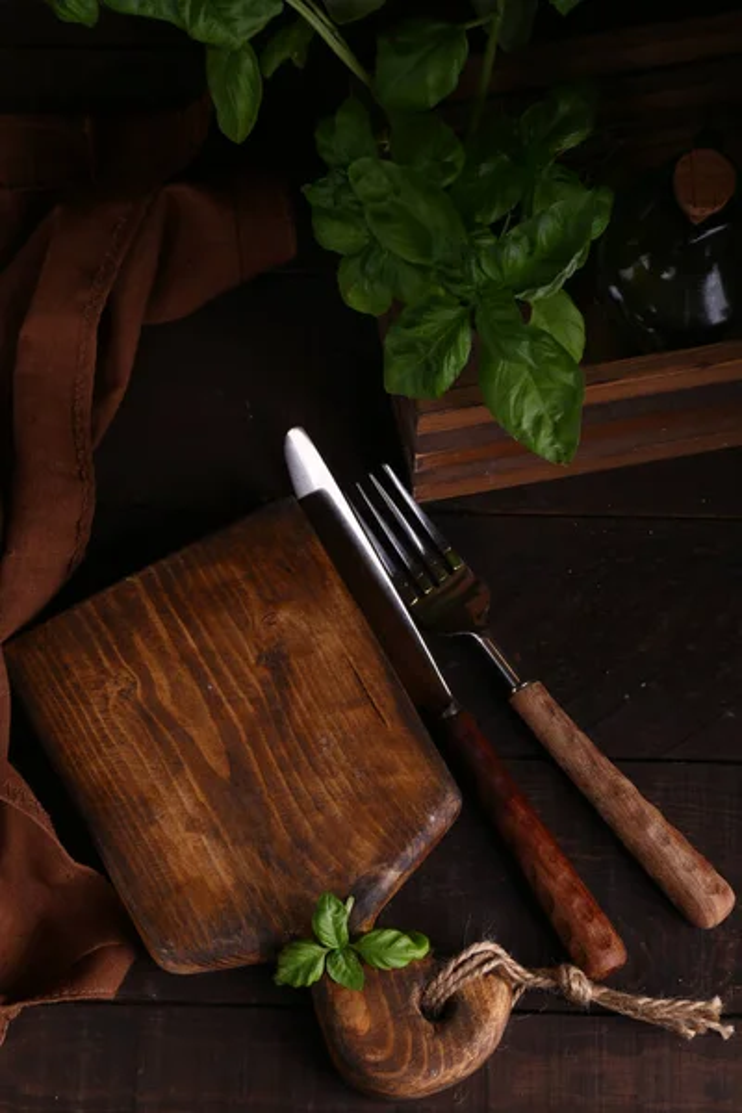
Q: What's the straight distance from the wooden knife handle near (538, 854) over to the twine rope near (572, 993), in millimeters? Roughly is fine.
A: About 51 millimeters.
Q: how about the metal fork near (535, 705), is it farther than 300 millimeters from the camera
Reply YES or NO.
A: YES.
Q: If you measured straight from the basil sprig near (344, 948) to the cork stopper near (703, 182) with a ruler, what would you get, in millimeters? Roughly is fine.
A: About 291 millimeters.
